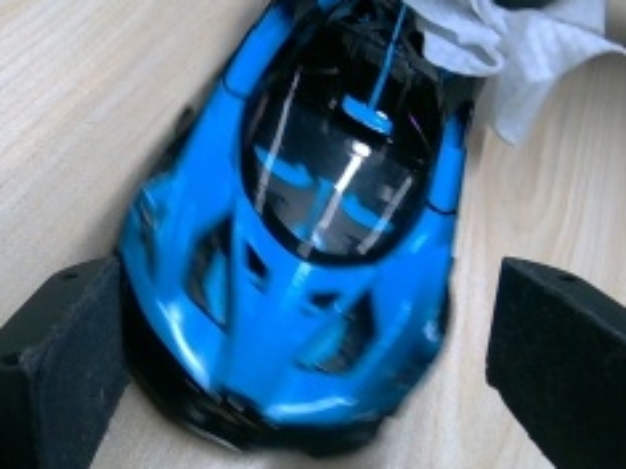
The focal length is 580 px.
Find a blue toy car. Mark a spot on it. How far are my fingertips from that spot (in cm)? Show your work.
Where the fingertips would meet: at (306, 295), depth ~ 11.4 cm
Blue toy car: at (287, 237), depth ~ 9.8 cm
Ahead = object depth - fingertip depth = 9.8 - 11.4 = -1.6 cm
Right of the fingertips ~ -0.4 cm
Down from the fingertips ~ -1.1 cm
Straight-line distance = sqrt(ahead**2 + right**2 + down**2) = sqrt((-1.6)**2 + (-0.4)**2 + (-1.1)**2) = 2.0 cm
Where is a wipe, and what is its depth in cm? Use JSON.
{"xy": [515, 49], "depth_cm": 15.0}
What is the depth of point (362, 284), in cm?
9.8
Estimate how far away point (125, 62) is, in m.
0.153
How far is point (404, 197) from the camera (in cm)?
11.1
